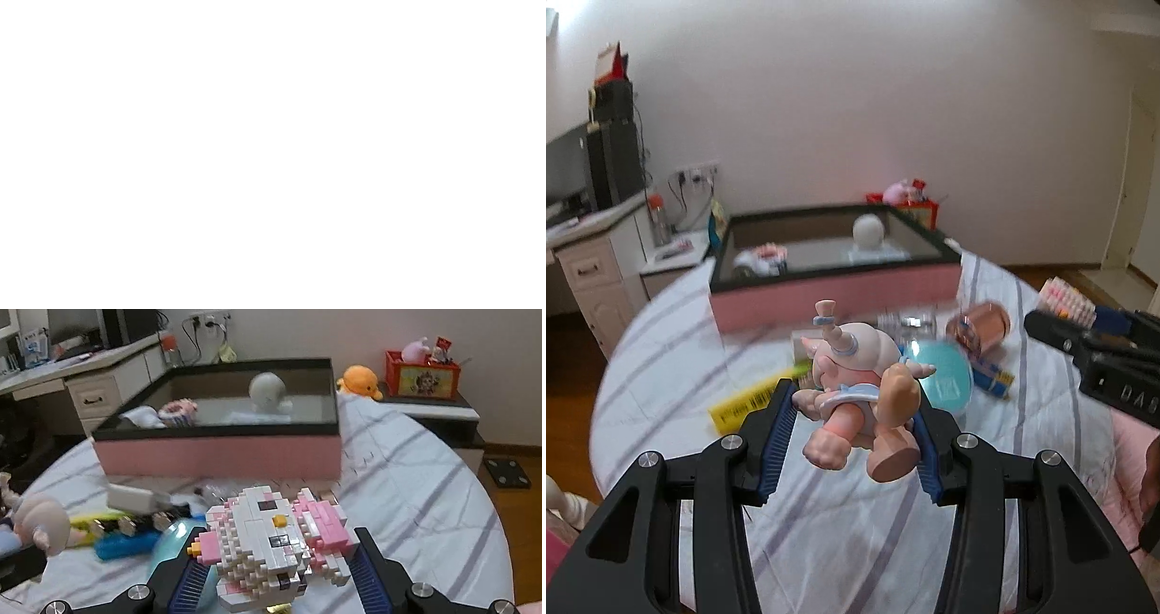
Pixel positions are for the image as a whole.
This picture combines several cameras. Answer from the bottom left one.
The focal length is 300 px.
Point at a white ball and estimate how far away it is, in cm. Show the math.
Pixel: (266, 387)
Opposite edges: (257, 374), (277, 408)
Span in the image = sqrt((277 - 257)**2 + (408 - 374)**2) = 39 px
True span ~ 4.7 cm
Distance = focal length * true span / span in the image = 300 * 4.7 / 39 = 36.2 cm
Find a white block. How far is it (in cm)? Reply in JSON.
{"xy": [132, 497], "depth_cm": 23.4}
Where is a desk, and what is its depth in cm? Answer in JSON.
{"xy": [89, 383], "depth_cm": 104.8}
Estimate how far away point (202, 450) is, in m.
0.29
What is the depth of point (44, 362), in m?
1.55
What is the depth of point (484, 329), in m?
1.13
